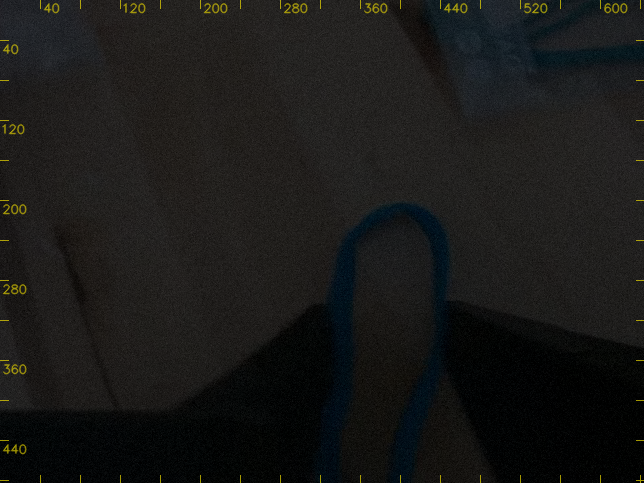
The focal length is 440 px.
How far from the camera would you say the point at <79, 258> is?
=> 99 mm
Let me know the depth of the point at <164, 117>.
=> 106 mm
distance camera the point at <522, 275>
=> 97 mm
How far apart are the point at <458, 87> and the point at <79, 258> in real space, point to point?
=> 98 mm
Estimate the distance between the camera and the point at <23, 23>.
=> 112 mm
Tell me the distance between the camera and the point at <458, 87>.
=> 107 mm
